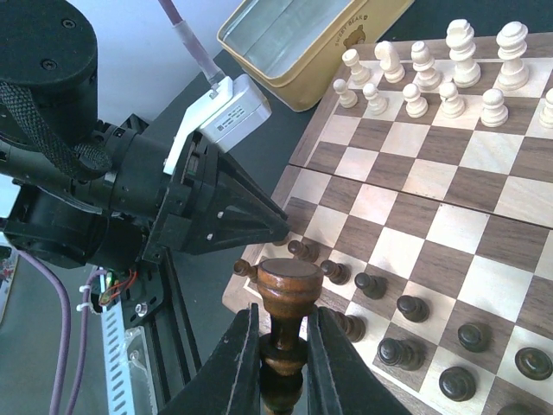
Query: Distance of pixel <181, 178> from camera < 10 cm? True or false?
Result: False.
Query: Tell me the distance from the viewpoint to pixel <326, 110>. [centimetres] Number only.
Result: 33
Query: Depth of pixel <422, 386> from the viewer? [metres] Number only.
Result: 0.20
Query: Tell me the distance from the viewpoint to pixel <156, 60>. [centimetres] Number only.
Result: 58
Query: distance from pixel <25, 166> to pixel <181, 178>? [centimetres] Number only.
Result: 9
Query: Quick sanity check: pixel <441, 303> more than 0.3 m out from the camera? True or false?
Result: False.
